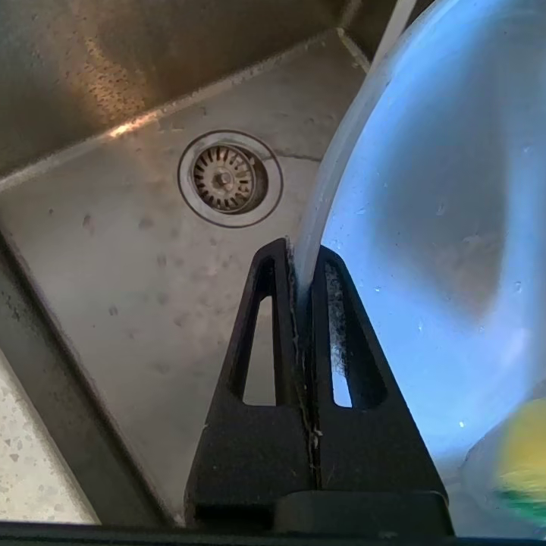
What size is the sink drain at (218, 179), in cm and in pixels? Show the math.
Actual span ≈ 11.3 cm
Edge pixels: (178, 179), (281, 179)
Span in the image = 281 - 178 = 103 px
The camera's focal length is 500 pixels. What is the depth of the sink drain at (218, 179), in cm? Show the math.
Distance = focal length · actual span / span in the image = 500 · 11.3 / 103 = 54.9 cm
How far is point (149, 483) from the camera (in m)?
0.441
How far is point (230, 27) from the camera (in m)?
0.487
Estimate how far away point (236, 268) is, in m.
0.510
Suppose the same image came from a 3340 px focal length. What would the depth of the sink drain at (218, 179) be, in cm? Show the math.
Distance = focal length · actual span / span in the image = 3340 · 11.3 / 103 = 366.4 cm
